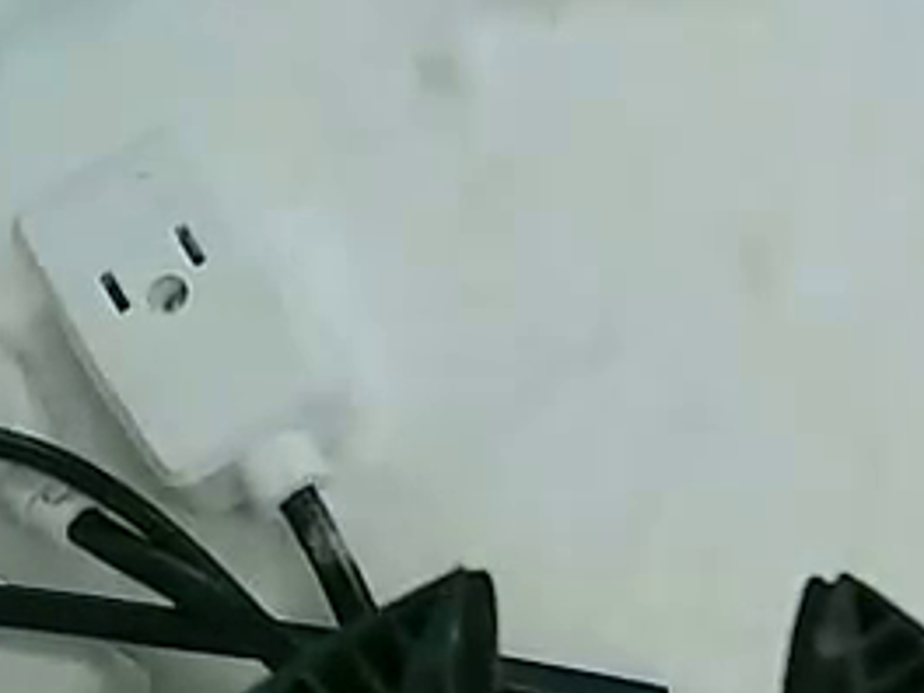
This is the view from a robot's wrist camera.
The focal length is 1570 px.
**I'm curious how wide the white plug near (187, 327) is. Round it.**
3cm

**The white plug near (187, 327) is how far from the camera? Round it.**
21cm

